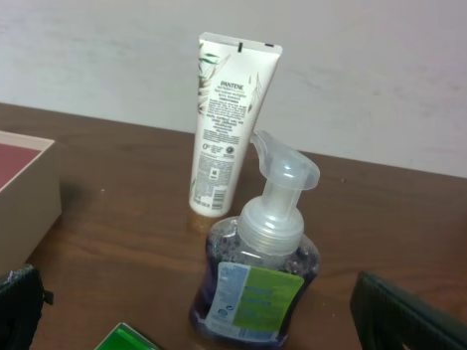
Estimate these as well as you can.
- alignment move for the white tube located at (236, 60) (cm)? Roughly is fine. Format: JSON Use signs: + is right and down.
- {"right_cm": 4, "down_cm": -5}
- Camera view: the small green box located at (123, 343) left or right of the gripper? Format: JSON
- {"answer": "left"}
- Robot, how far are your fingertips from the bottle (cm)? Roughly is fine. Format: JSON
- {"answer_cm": 12}
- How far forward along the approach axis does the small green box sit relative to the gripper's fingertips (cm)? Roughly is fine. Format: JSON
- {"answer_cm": 8}
